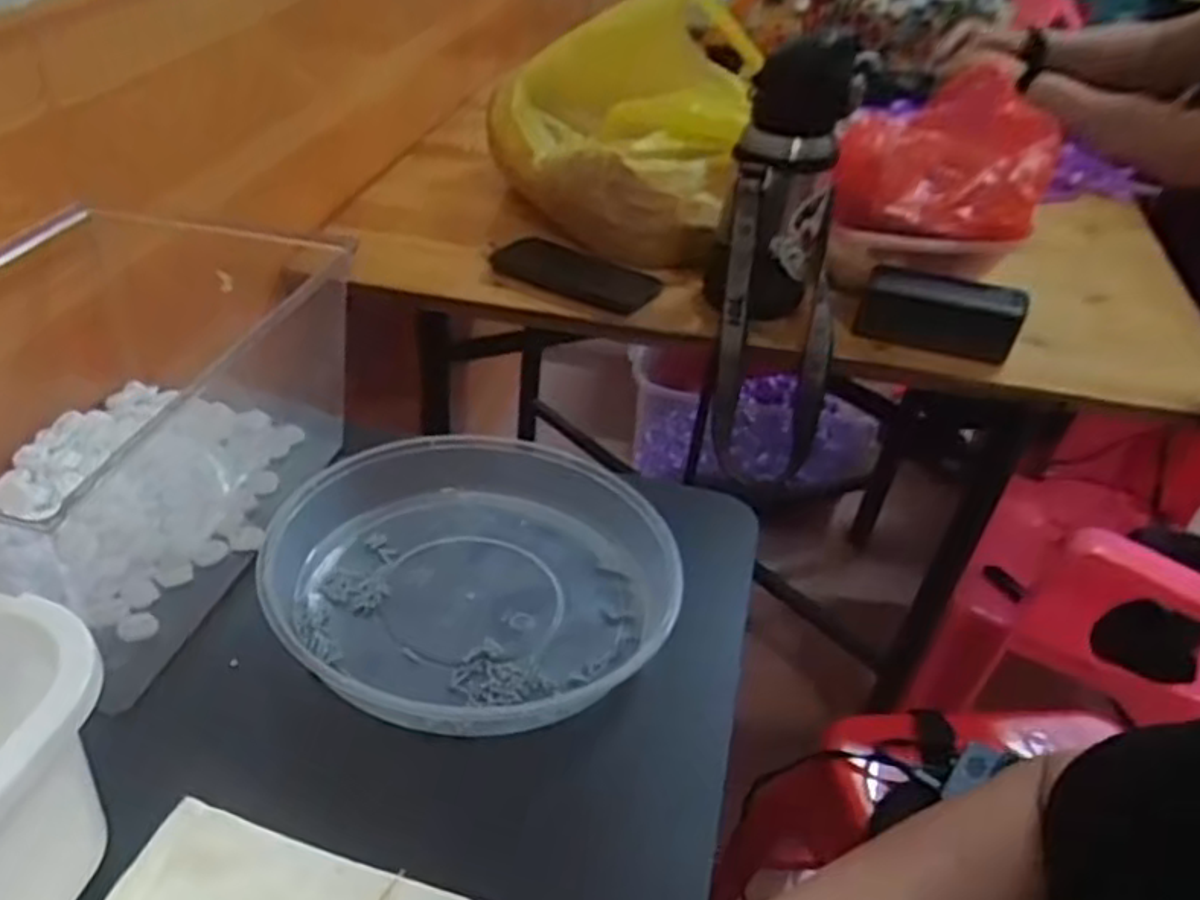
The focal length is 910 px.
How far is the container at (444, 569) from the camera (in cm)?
53.4
